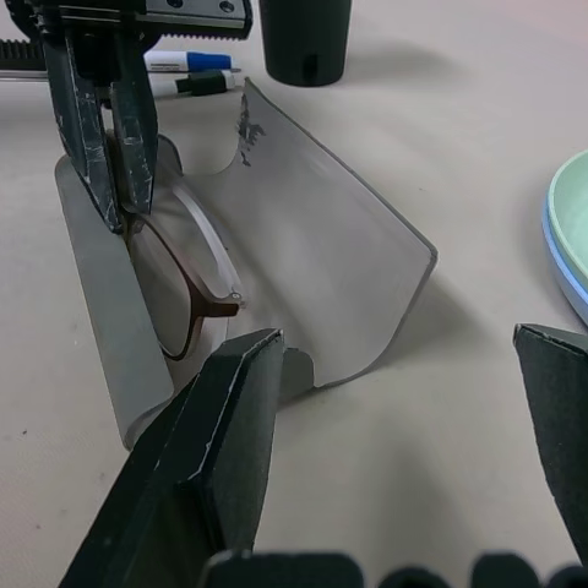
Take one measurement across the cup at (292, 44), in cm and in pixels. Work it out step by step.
Actual size ≈ 5.0 cm
Endpoints: (263, 44), (346, 44)
Size in the image = 346 - 263 = 83 px
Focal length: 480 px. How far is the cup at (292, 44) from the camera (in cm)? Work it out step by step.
Depth = focal length × actual size / size in the image = 480 × 5.0 / 83 = 28.9 cm
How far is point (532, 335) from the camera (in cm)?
9.7
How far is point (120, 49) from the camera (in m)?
0.18
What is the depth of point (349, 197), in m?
0.18
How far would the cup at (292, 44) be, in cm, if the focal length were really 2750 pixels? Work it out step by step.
Depth = focal length × actual size / size in the image = 2750 × 5.0 / 83 = 165.7 cm
